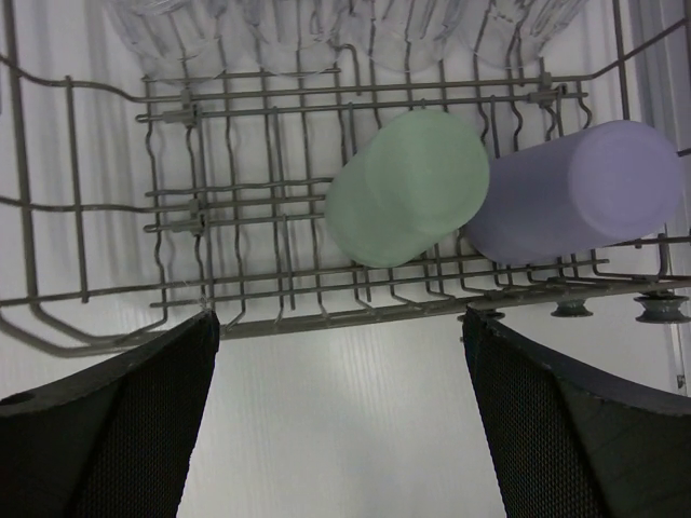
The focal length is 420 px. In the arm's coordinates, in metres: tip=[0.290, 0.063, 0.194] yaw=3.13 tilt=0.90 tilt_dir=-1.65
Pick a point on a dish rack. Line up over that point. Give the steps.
Dish rack: at (262, 261)
Spot straight below the gripper: (320, 294)
Gap right in the image ≈ -0.044 m
Gap up in the image ≈ 0.026 m
Image right, in the arm's axes = (cos(yaw), sin(yaw)) = (cos(3.13), sin(3.13)) = (-1.000, 0.012)
Image up, in the arm's axes = (-sin(yaw), cos(yaw)) = (-0.012, -1.000)
Move = gap right × image right + gap up × image up = -0.044 × (-1.000, 0.012) + 0.026 × (-0.012, -1.000) = (0.044, -0.027) m
New position = tip + move = (0.290, 0.063) + (0.044, -0.027) = (0.334, 0.036) m
Length of the move = √(0.044² + (-0.027)²) = 0.052 m
Lined up already (within 0.02 m)? 0.052 ≥ 0.02, so no
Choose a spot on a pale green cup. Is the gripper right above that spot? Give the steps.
Pale green cup: at (416, 183)
Spot straight below the gripper: (320, 294)
Gap right in the image ≈ 0.039 m
Gap up in the image ≈ 0.057 m
Image right, in the arm's axes = (cos(yaw), sin(yaw)) = (cos(3.13), sin(3.13)) = (-1.000, 0.012)
Image up, in the arm's axes = (-sin(yaw), cos(yaw)) = (-0.012, -1.000)
Move = gap right × image right + gap up × image up = 0.039 × (-1.000, 0.012) + 0.057 × (-0.012, -1.000) = (-0.040, -0.057) m
New position = tip + move = (0.290, 0.063) + (-0.040, -0.057) = (0.250, 0.006) m
Length of the move = √((-0.040)² + (-0.057)²) = 0.070 m
Lined up (within 0.02 m)? 0.070 ≥ 0.02, so no
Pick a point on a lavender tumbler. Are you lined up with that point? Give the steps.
Lavender tumbler: at (600, 186)
Spot straight below the gripper: (320, 294)
Gap right in the image ≈ 0.134 m
Gap up in the image ≈ 0.058 m
Image right, in the arm's axes = (cos(yaw), sin(yaw)) = (cos(3.13), sin(3.13)) = (-1.000, 0.012)
Image up, in the arm's axes = (-sin(yaw), cos(yaw)) = (-0.012, -1.000)
Move = gap right × image right + gap up × image up = 0.134 × (-1.000, 0.012) + 0.058 × (-0.012, -1.000) = (-0.135, -0.056) m
New position = tip + move = (0.290, 0.063) + (-0.135, -0.056) = (0.155, 0.007) m
Length of the move = √((-0.135)² + (-0.056)²) = 0.146 m
Lined up (within 0.02 m)? 0.146 ≥ 0.02, so no
